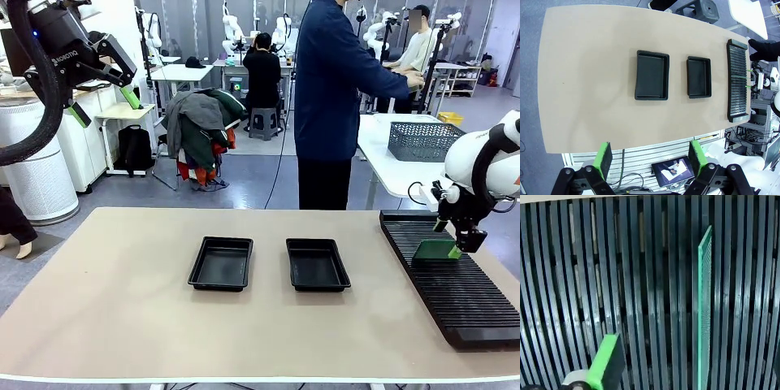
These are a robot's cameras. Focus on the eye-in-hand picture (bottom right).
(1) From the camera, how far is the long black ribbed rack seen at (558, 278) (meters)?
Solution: Looks like 0.201 m.
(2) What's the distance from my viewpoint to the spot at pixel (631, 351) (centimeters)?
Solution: It's about 22.2 cm away.
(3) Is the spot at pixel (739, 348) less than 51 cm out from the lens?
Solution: yes
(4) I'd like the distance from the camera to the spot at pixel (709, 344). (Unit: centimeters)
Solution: It's 22.0 cm away.
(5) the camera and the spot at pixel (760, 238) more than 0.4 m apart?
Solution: no
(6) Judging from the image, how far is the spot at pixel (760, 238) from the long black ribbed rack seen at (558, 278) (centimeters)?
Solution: Around 14.7 cm.
